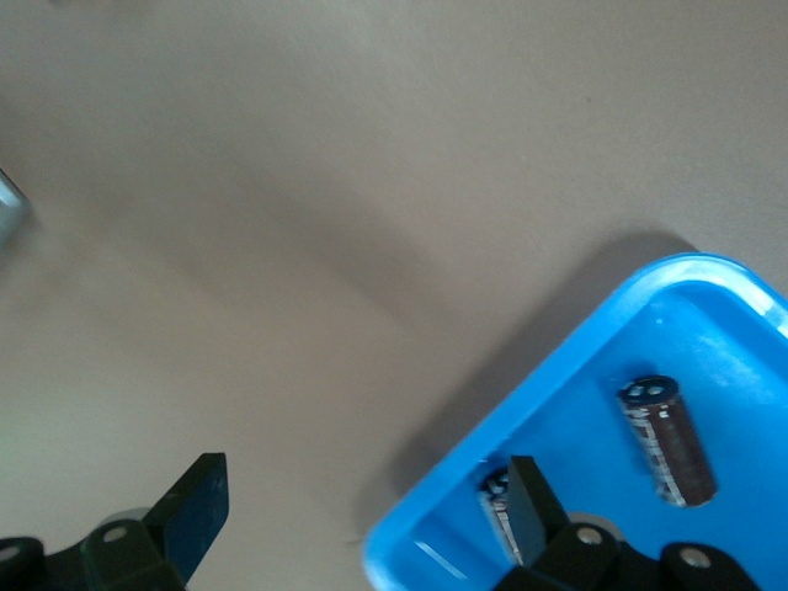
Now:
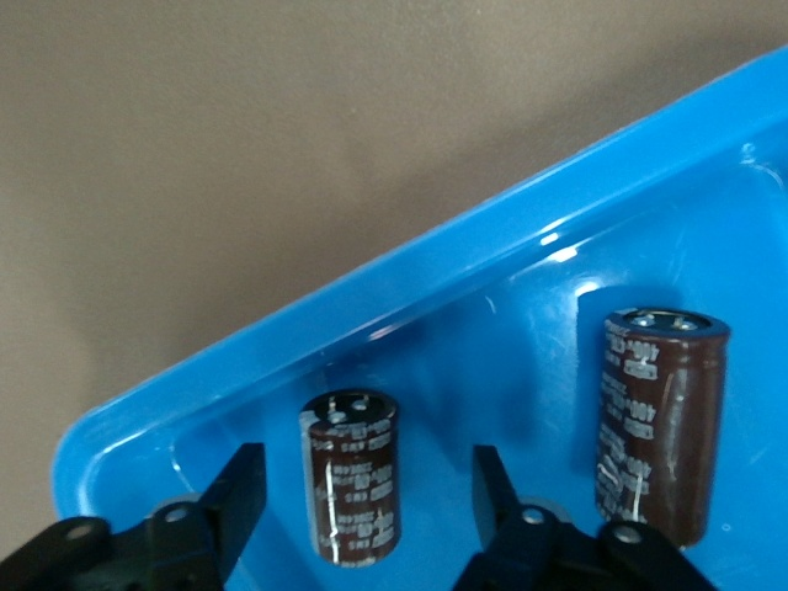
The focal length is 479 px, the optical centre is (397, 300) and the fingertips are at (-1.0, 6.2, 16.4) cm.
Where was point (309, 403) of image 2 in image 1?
[479, 486]
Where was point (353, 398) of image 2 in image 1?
[503, 476]
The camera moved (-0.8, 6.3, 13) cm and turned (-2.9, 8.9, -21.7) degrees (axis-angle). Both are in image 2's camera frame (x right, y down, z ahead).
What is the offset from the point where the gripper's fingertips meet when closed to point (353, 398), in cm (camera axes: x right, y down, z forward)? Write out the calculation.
Same point in image 1: (503, 476)
Lens distortion: small
Corrected for the turn = (503, 476) rotated by (2.9, -8.9, 21.7) degrees = (362, 460)
Parallax in y = 460 - 398 = 62 px
Pixels from centre = 460 - 300 = 160 px
Depth = (focal length * move down - pixels from centre * move ahead) / parallax = (479 * 6.3 - 160 * 13) / 62 = (3017.7 - 2080) / 62 = 937.7 / 62 = 15.1 cm
Right of the camera = (x - centre x) * depth / focal length = (353 - 397) * 15.1 / 479 = -1.4 cm
Down from the camera = (y - centre y) * depth / focal length = (398 - 300) * 15.1 / 479 = 3.1 cm
From the fingertips = (right, down, depth) - fingertips = (-1.4, 3.1, 15.1) - (-1.0, 6.2, 16.4) = (-0.4, -3.1, -1.3) cm
Would closing now pinch that exact spot? no
